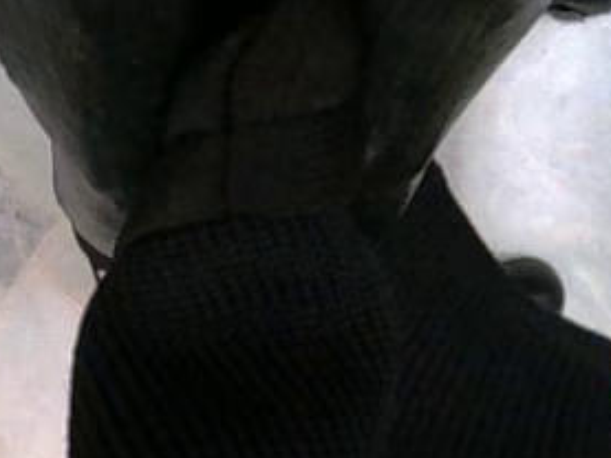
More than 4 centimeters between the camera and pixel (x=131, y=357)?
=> yes
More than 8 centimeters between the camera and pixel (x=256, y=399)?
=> no
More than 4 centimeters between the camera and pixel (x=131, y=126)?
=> yes
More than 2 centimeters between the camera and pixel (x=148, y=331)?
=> yes
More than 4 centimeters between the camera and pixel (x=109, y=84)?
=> yes
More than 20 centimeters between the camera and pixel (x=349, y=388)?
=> no
